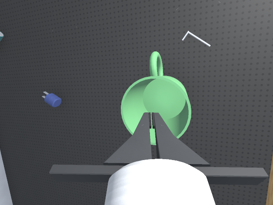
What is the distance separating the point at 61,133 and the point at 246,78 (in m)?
0.437

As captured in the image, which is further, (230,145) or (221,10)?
(230,145)

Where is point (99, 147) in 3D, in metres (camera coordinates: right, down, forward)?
(-0.094, 0.113, 0.362)

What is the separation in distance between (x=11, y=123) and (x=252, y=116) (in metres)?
0.619

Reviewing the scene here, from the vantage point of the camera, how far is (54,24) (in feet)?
1.104

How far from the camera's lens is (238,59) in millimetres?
245

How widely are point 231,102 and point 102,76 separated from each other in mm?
263

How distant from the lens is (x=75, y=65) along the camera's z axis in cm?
34.0

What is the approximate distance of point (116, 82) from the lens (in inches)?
12.50

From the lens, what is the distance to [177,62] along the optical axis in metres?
0.274

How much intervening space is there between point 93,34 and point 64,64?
0.104m

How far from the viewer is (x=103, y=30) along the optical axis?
1.001 feet

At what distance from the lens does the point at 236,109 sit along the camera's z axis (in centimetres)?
25.9

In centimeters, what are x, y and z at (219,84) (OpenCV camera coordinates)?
(15.0, -3.2, 26.0)

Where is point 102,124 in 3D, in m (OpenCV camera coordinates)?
(-0.082, 0.052, 0.347)

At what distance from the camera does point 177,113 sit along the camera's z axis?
0.941 feet

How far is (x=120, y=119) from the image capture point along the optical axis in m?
0.331

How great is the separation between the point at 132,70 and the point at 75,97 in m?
0.162

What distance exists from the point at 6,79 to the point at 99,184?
398 mm
